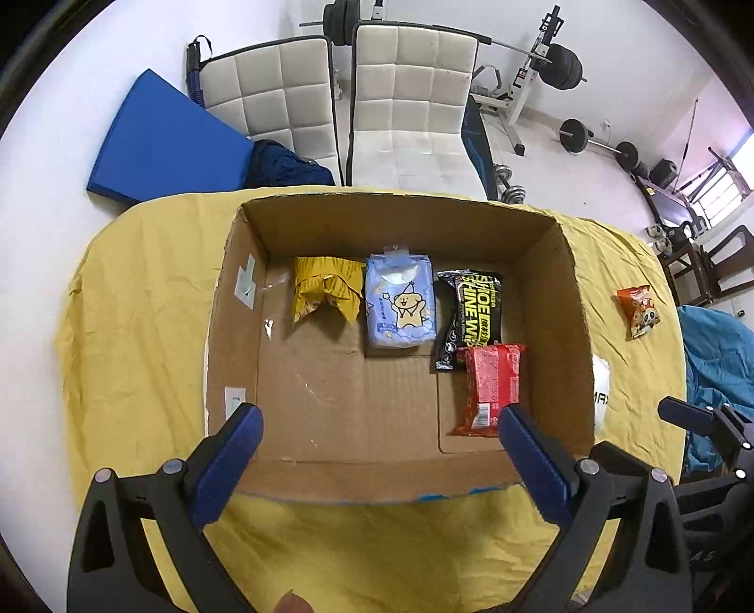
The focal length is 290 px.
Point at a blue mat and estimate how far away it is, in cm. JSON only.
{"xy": [165, 141], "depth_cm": 38.3}
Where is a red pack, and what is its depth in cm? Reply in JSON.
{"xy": [492, 386], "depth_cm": 26.8}
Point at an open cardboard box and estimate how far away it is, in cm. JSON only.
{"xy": [245, 330], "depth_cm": 26.1}
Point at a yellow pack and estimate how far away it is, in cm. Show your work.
Position in the image: (325, 293)
Edge pixels: (294, 289), (361, 291)
Apparent size = sqrt((361 - 294)^2 + (291 - 289)^2) = 67 px
Actual size ≈ 6.6 cm
Depth = focal length * actual size / apparent size = 290 * 6.6 / 67 = 28.6 cm
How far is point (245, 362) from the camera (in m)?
0.258
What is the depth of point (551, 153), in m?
1.521
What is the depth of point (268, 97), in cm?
57.1
